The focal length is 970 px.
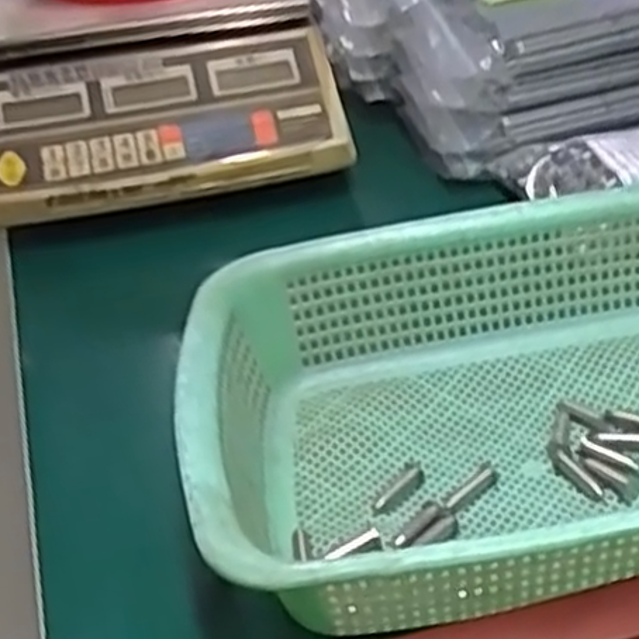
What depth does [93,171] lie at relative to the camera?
0.679 meters

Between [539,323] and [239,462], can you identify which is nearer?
[239,462]

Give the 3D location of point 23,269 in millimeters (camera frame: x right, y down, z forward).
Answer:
(-195, -31, 679)

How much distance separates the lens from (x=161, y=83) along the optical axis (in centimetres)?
70.0

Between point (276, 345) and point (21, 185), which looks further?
point (21, 185)

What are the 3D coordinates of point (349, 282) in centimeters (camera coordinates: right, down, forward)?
(1.6, -1.8, 49.9)

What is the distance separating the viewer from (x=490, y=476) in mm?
450

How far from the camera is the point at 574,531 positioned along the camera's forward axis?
1.063 feet

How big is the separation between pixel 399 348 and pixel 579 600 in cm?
20.3

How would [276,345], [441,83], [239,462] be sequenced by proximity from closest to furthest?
[239,462], [276,345], [441,83]

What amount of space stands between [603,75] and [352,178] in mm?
191

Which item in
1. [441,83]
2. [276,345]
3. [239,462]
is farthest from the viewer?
[441,83]

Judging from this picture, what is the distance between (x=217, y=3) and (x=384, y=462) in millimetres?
404

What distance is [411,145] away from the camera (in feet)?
2.493

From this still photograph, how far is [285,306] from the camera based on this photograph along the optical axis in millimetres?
501

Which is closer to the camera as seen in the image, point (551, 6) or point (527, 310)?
point (527, 310)

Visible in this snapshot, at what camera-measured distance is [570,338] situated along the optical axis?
1.694ft

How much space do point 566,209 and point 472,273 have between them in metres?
0.058

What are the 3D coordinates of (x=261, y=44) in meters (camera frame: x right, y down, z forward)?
(-0.039, -0.192, 0.718)

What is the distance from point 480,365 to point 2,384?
151.6 cm

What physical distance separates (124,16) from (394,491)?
0.433 metres

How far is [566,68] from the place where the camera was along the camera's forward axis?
0.675 meters

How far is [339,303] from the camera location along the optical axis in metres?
0.506
